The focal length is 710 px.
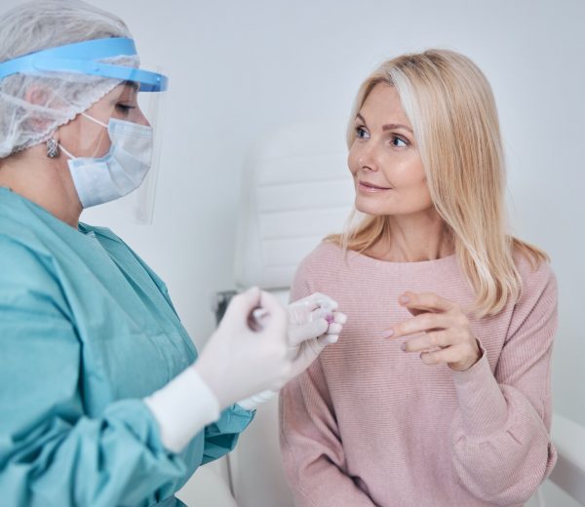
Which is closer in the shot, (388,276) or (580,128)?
(388,276)

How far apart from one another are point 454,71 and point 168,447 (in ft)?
2.82

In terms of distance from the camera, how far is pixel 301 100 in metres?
1.94

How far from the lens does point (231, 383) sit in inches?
32.5

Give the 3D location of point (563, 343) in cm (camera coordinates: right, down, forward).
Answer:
(77, 26, 203)

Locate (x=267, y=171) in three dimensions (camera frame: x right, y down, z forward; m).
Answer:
(-0.06, -0.19, 1.65)

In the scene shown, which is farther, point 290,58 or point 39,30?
point 290,58

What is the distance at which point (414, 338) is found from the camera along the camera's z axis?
1.07m

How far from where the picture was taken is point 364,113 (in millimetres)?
1355

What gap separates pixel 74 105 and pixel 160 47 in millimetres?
925

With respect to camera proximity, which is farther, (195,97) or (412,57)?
(195,97)

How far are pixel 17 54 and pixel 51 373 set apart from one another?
1.45 ft

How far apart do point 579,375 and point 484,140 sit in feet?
3.33

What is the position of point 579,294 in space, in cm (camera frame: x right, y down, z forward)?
(81, 12, 202)

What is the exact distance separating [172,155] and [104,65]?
92 centimetres

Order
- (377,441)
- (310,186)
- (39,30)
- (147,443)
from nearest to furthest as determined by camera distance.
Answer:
(147,443) → (39,30) → (377,441) → (310,186)

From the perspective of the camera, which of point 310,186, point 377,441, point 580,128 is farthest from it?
point 580,128

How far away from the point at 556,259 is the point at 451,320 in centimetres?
102

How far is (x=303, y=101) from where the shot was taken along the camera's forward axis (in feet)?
6.38

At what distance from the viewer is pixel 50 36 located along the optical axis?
38.1 inches

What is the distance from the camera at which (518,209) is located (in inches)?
78.2

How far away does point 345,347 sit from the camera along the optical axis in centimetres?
135

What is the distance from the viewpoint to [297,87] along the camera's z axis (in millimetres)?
1941
